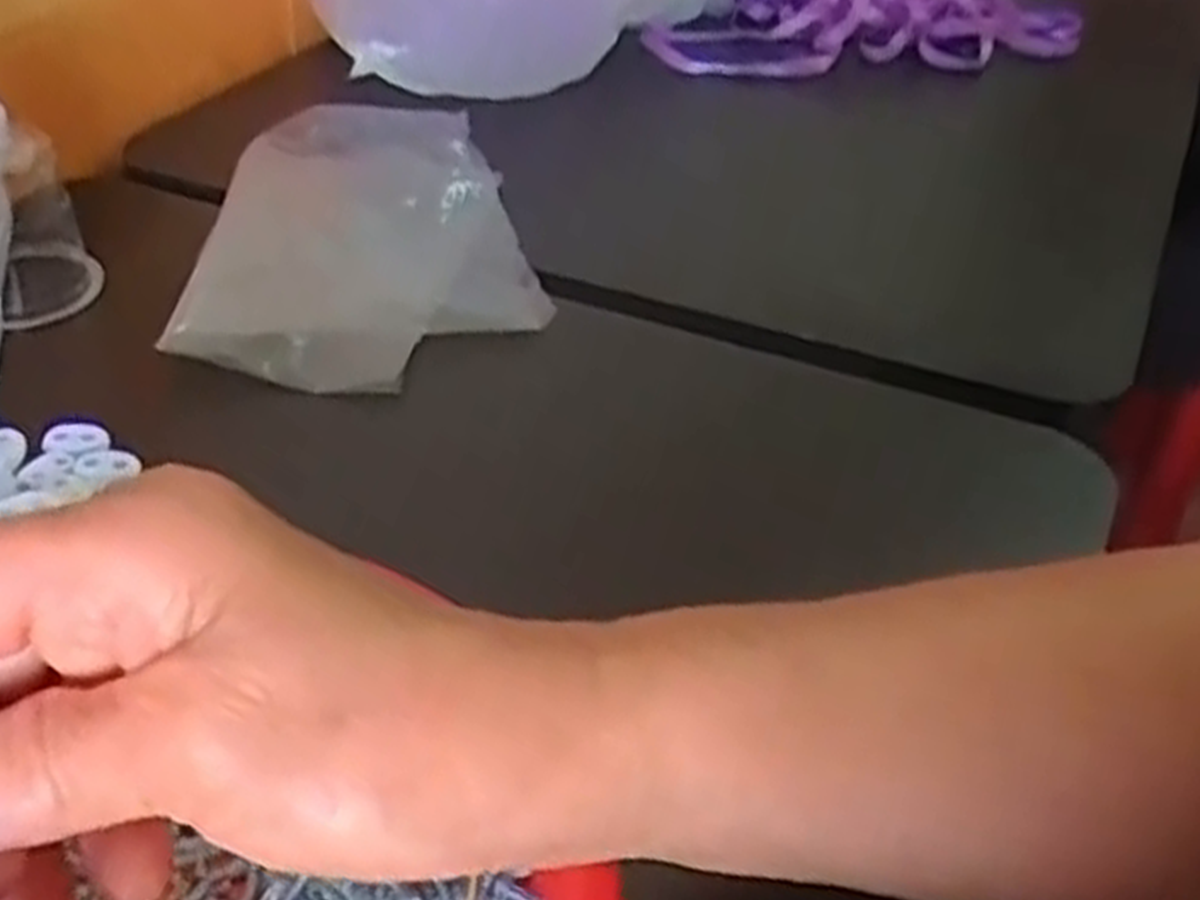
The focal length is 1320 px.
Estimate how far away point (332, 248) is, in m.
0.576
